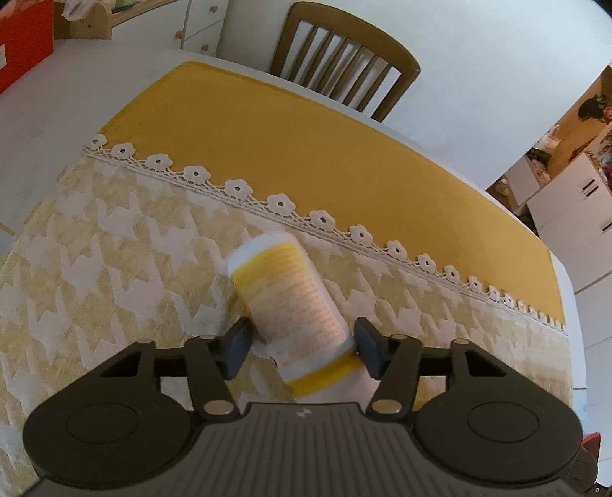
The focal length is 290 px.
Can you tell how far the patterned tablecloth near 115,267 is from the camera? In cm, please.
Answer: 15.0
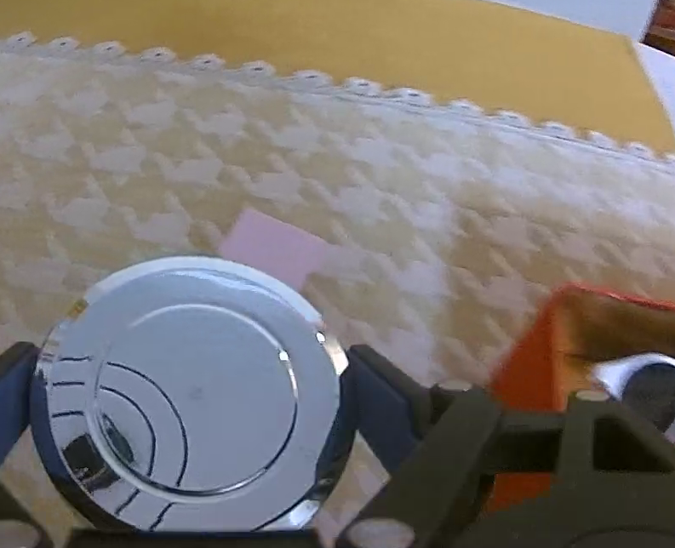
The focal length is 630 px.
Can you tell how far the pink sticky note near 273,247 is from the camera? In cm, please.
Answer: 28.9
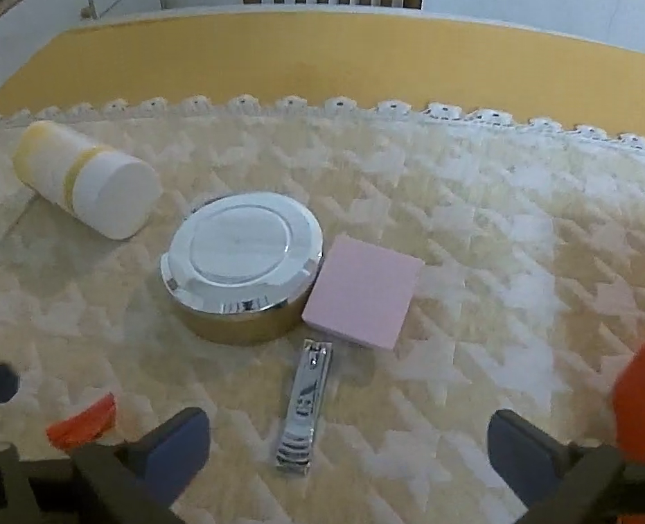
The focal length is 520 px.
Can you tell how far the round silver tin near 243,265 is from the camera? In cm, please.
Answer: 22.3
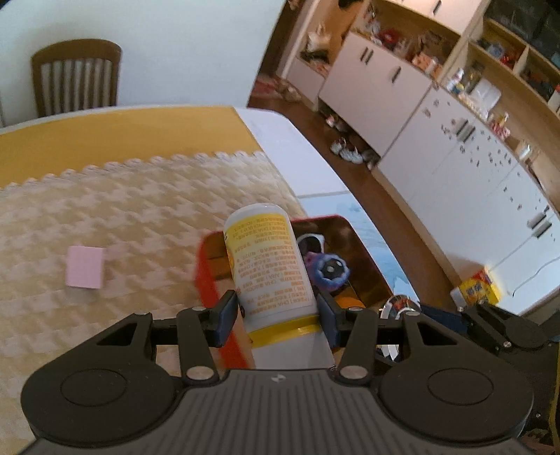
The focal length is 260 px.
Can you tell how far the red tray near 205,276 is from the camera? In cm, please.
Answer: 22.3
